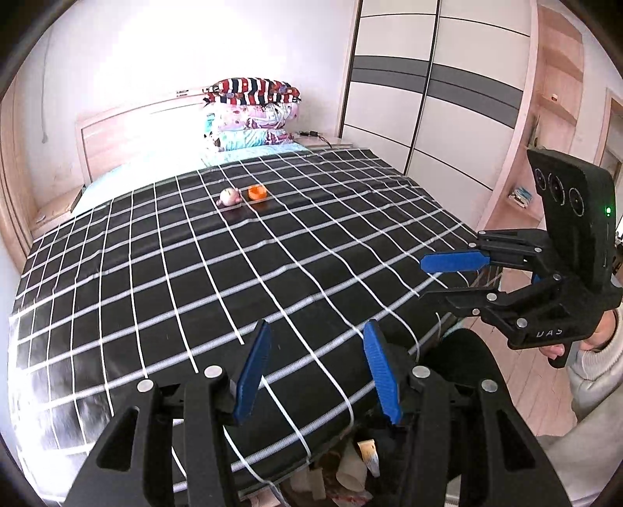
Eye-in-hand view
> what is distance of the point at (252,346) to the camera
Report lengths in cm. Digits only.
9.3
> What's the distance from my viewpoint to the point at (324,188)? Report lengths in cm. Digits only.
42.6
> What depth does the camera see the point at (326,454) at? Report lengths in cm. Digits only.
30.5
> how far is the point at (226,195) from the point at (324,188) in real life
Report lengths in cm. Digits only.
18.0
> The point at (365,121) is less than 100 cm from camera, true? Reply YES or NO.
NO.
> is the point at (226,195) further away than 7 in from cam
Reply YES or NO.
YES.
